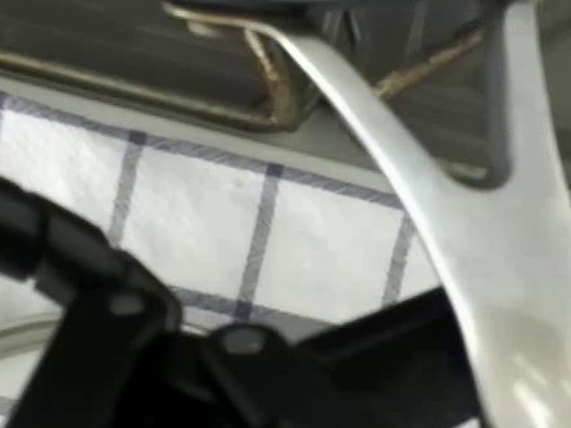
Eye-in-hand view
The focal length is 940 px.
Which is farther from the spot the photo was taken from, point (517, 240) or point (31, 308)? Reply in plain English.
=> Point (31, 308) lies farther out.
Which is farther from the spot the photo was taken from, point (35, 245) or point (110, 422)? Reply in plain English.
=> Point (35, 245) lies farther out.
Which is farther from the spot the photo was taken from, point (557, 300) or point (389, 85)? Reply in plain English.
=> Point (389, 85) lies farther out.
